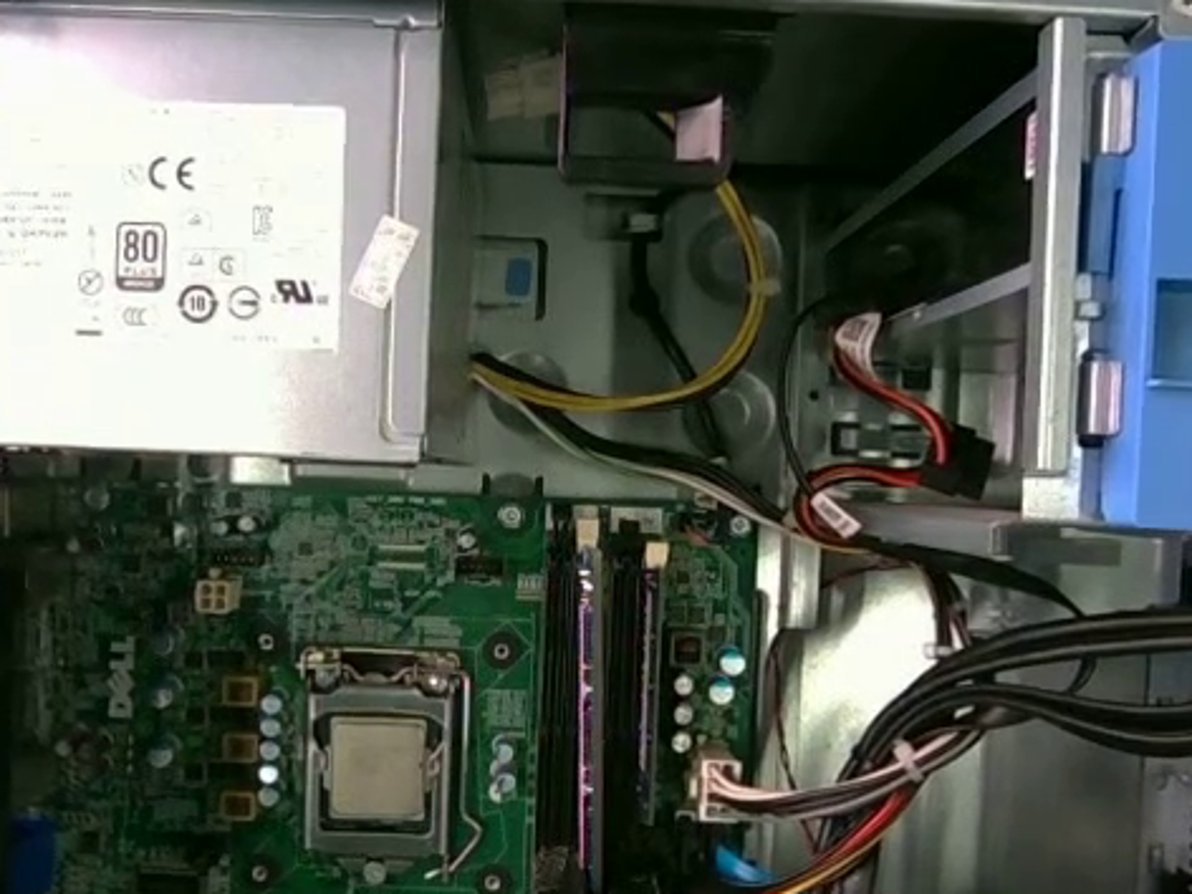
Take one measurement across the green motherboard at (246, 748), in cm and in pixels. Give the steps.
True span ≈ 16.2 cm
Opposite edges: (33, 738), (538, 763)
Span in the image = √((538 − 33)² + (763 − 738)²) = 506 px
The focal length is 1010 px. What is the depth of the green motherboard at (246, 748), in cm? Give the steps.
Depth = focal length × true span ÷ span in the image = 1010 × 16.2 ÷ 506 = 32.3 cm
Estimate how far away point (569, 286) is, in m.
0.33
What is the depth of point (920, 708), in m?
0.27
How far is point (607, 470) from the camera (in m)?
0.33
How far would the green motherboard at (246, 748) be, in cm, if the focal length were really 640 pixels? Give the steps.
Depth = focal length × true span ÷ span in the image = 640 × 16.2 ÷ 506 = 20.5 cm
